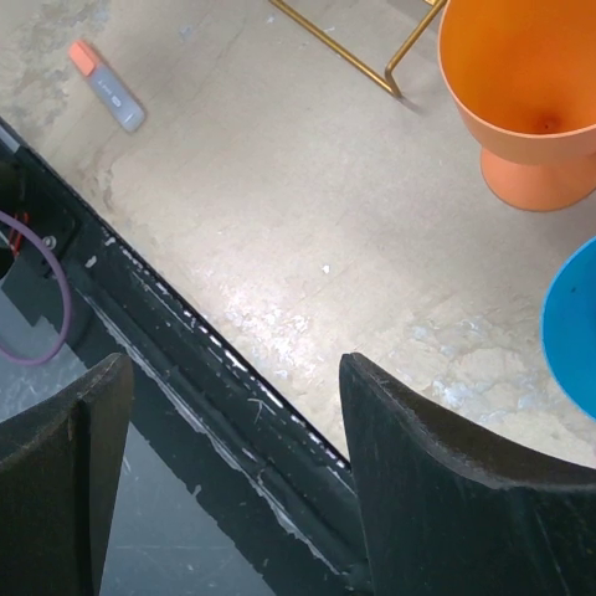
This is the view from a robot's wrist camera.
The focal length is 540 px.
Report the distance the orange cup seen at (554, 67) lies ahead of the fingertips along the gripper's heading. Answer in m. 0.175 metres
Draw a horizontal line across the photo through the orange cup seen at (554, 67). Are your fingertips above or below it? below
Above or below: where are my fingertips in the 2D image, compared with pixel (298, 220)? below
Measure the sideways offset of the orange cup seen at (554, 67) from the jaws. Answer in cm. right by 15.6 centimetres
